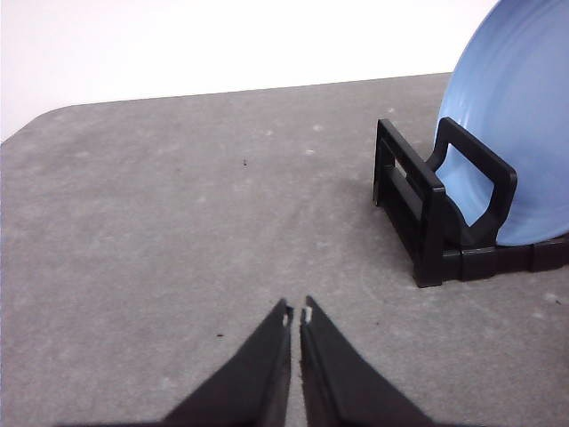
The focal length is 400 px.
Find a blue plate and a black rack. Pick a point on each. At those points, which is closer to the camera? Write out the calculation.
Blue plate: at (507, 93), depth ~ 33.4 cm
Black rack: at (447, 249), depth ~ 27.9 cm
Depths: 27.9 < 33.4
Closer to the camera: black rack
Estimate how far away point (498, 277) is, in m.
0.284
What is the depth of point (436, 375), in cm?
22.3
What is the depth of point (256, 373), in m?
0.081
